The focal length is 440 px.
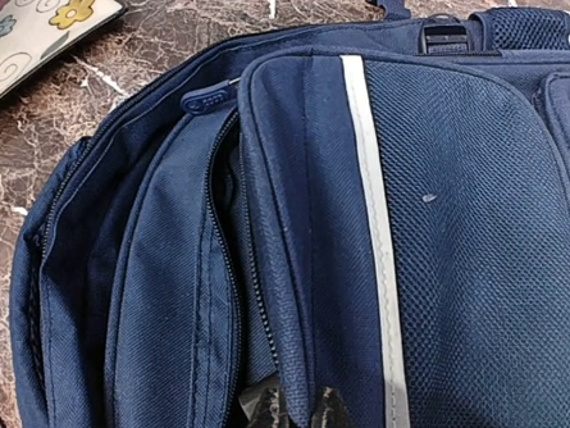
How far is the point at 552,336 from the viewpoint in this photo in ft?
0.444

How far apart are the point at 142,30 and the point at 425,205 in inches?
11.37

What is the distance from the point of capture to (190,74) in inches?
7.87

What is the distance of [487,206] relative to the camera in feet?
0.523

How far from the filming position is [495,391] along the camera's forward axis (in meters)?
0.131

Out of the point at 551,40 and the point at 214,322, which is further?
the point at 551,40

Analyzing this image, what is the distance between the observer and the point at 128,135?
0.632 feet

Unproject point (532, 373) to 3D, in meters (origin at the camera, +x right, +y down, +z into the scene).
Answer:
(0.086, 0.058, 0.131)

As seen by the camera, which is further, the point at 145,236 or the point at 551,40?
the point at 551,40

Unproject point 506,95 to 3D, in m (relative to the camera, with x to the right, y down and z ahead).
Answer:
(0.105, -0.055, 0.184)

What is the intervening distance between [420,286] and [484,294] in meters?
0.025

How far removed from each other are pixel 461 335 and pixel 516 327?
0.071 feet

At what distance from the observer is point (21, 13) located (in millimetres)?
352

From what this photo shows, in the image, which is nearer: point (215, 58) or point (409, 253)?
point (409, 253)

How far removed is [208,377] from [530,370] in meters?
0.115

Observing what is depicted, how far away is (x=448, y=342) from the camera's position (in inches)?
5.48

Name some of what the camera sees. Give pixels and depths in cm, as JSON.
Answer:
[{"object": "student bag", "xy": [451, 196], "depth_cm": 16.2}]

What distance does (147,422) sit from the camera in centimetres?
14.1
